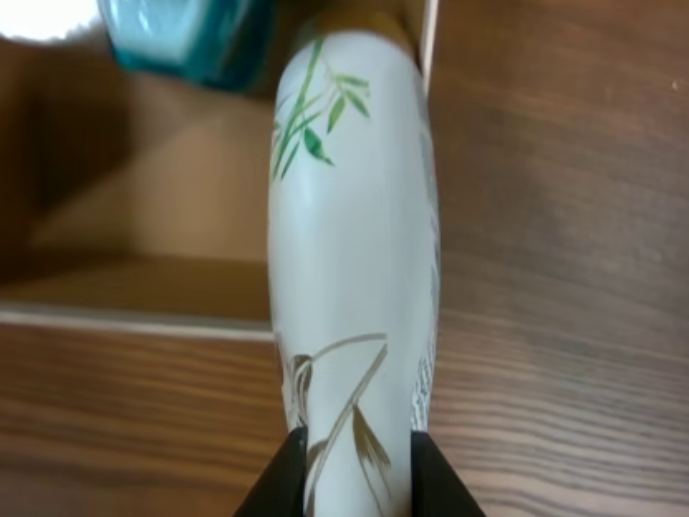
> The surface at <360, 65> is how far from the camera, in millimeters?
99 mm
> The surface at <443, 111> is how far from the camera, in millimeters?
287 mm
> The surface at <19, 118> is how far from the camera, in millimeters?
277 mm
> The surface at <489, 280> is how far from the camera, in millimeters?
312 mm
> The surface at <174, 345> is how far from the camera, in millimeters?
316 mm
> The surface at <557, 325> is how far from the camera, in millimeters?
321 mm
